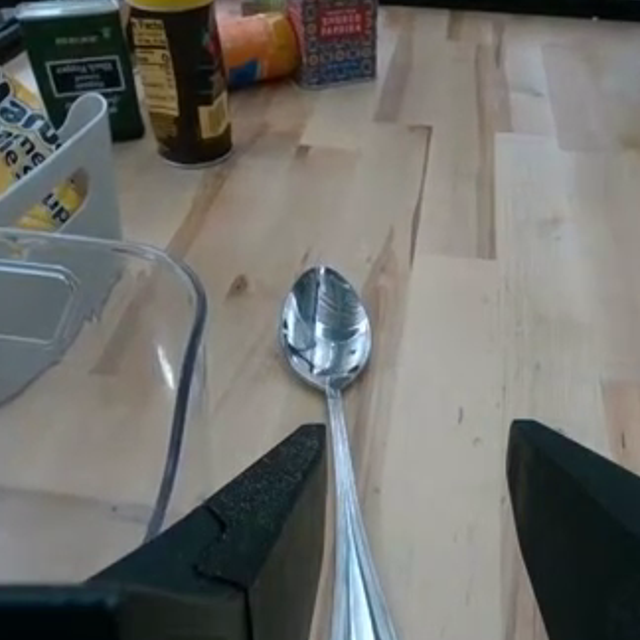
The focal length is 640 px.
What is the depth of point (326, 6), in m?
0.462
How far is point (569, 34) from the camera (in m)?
0.601
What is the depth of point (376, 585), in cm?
20.5
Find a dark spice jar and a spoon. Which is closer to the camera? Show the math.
Dark spice jar: at (172, 32), depth ≈ 35.3 cm
Spoon: at (326, 332), depth ≈ 27.1 cm
Compare the depths: 27.1 < 35.3
Answer: spoon
